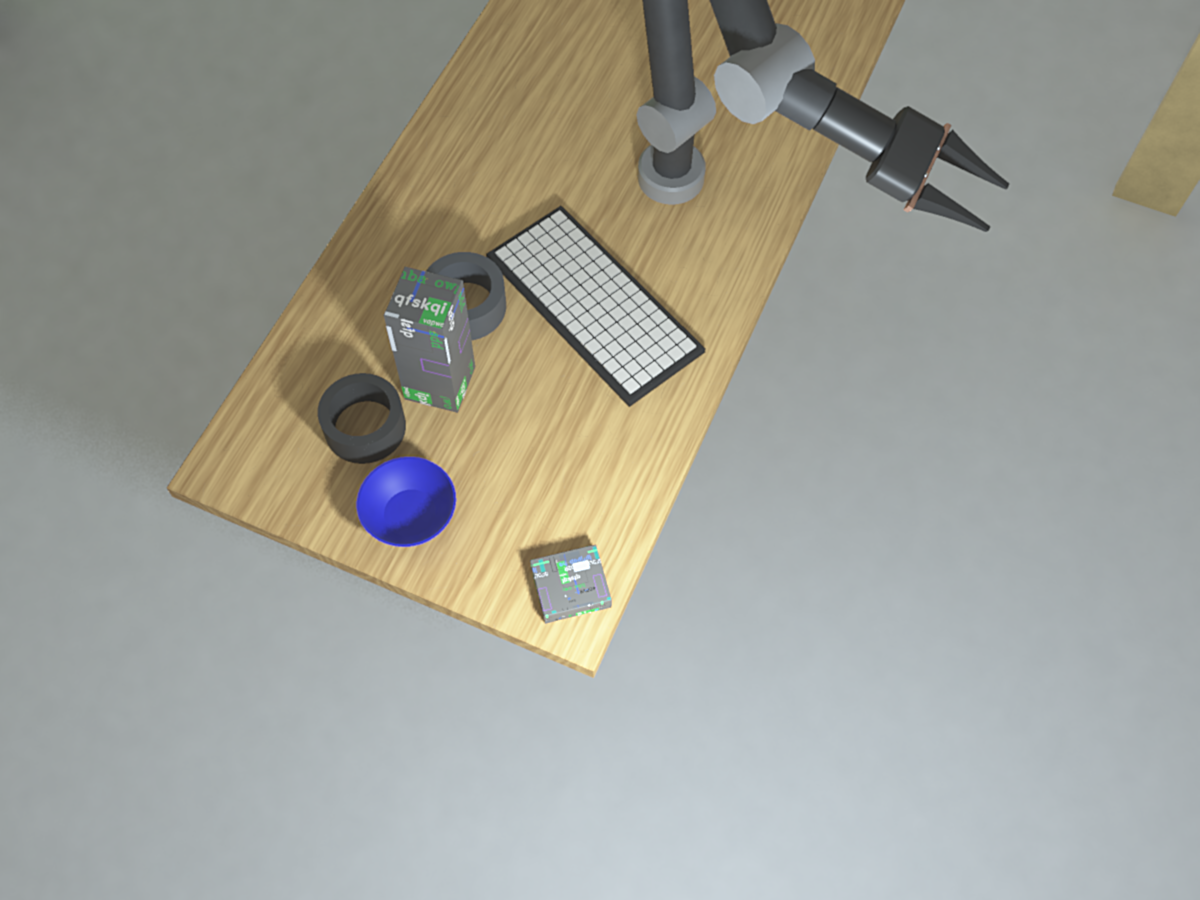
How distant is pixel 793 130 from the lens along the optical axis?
74.67 inches

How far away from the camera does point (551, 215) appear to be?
180.6 centimetres

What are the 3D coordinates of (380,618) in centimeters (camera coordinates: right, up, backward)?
(-37.9, -29.1, -227.2)

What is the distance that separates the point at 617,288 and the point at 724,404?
766 mm

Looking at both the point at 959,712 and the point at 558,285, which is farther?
the point at 959,712

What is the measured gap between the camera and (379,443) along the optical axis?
1.611 m

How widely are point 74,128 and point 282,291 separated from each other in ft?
2.081

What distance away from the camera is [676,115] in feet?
5.556

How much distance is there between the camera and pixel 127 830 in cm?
210.3

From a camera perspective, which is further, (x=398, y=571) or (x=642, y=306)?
(x=642, y=306)

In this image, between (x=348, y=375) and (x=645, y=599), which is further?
(x=645, y=599)

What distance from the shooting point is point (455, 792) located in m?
2.135

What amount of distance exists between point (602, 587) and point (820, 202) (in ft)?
4.612

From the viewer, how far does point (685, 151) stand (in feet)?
5.796

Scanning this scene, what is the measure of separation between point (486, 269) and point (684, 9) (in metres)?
0.410

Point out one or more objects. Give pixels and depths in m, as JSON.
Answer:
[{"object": "bowl", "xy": [406, 501], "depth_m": 1.615}]

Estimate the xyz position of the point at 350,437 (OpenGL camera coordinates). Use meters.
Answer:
(-0.305, 0.015, -1.606)

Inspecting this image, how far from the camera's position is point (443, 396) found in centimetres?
164.8
